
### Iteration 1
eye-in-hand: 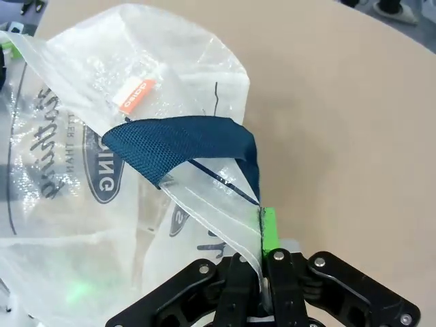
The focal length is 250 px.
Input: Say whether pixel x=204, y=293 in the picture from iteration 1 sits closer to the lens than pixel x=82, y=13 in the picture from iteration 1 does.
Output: yes
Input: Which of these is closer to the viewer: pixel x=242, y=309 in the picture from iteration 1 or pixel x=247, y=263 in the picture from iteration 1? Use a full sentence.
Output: From the camera's viewpoint, the closer of pixel x=242, y=309 in the picture from iteration 1 and pixel x=247, y=263 in the picture from iteration 1 is pixel x=242, y=309 in the picture from iteration 1.

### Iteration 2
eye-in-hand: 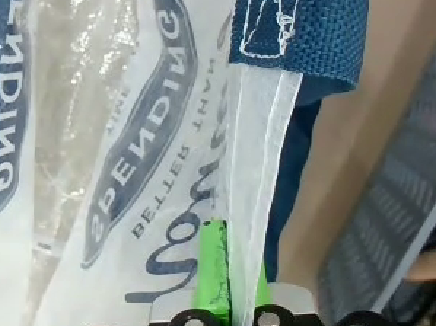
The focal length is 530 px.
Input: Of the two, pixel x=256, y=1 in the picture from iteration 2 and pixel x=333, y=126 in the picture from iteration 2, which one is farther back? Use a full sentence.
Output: Of pixel x=256, y=1 in the picture from iteration 2 and pixel x=333, y=126 in the picture from iteration 2, the one farther from the camera is pixel x=333, y=126 in the picture from iteration 2.
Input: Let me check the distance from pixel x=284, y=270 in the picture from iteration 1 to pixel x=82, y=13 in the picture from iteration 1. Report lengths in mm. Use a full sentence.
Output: In the real scene, pixel x=284, y=270 in the picture from iteration 1 and pixel x=82, y=13 in the picture from iteration 1 are separated by 503 mm, point to point.

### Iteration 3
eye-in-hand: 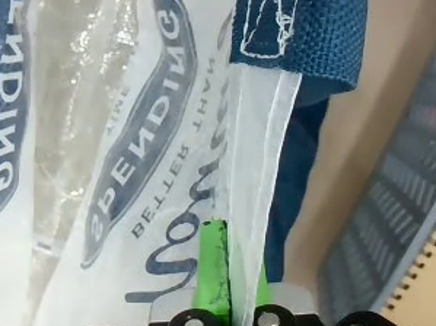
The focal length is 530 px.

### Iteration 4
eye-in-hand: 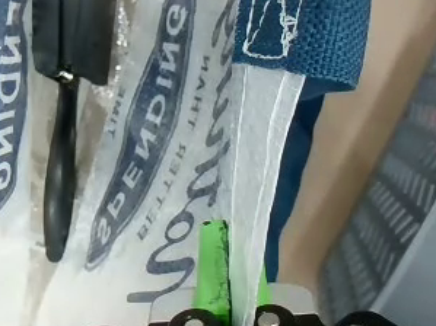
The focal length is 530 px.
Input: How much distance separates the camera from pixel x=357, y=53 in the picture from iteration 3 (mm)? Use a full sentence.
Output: The range from the camera to pixel x=357, y=53 in the picture from iteration 3 is 116 mm.

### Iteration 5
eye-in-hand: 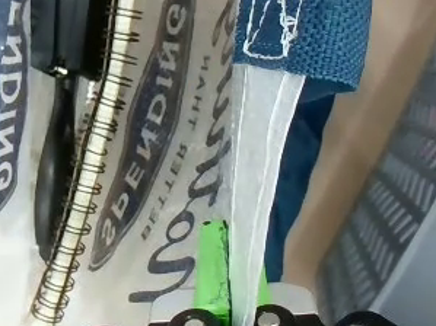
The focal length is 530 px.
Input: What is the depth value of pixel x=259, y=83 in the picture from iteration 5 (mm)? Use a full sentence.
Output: Pixel x=259, y=83 in the picture from iteration 5 is at a depth of 127 mm.
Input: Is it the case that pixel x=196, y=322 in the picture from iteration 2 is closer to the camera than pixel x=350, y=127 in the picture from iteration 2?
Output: yes
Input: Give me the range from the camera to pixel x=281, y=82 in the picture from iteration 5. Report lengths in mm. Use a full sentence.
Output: Pixel x=281, y=82 in the picture from iteration 5 lies at roughly 118 mm from the camera.
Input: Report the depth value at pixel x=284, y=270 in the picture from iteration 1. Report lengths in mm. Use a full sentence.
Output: The estimated depth of pixel x=284, y=270 in the picture from iteration 1 from the camera is 90 mm.
